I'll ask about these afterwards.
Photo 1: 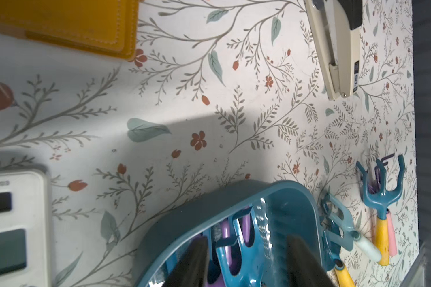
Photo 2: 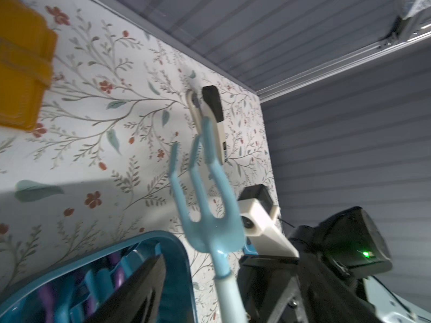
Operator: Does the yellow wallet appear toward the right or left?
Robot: left
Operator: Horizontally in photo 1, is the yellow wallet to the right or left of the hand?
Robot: left
